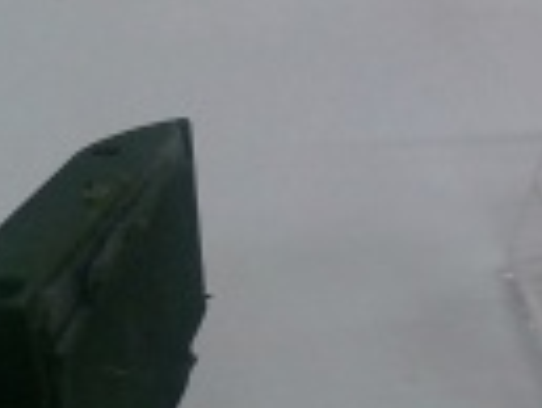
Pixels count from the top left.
Estimate, in the real 3D scene, the distance from the point at (443,401) to the point at (464,187). -> Somewhere around 0.068 metres.
Which is farther from the spot the photo was taken from, the point at (153,250) or the point at (464,187)? -> The point at (464,187) is further.
How far into the scene is the point at (493,401), counting from the camera? -> The depth is 0.206 metres.
which one is more distant the point at (443,229) or the point at (300,384) -> The point at (443,229), I'd say.
How much distance separates the camera from the point at (443,401)? -> 0.205 metres.
Camera-to-point at (325,330) range? -> Its depth is about 0.217 metres.
Find the real distance, not the image one, between the point at (153,250) and the point at (300,384). -> They're about 0.128 metres apart.
